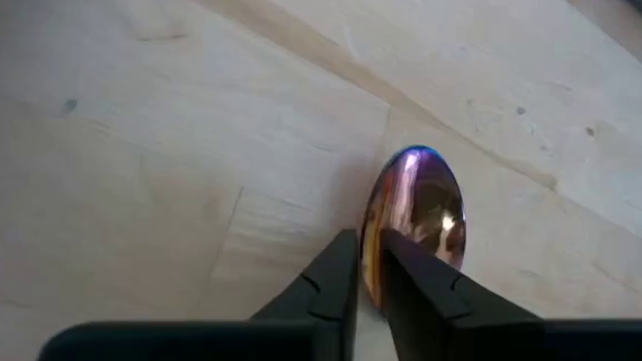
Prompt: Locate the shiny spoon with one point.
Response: (417, 204)

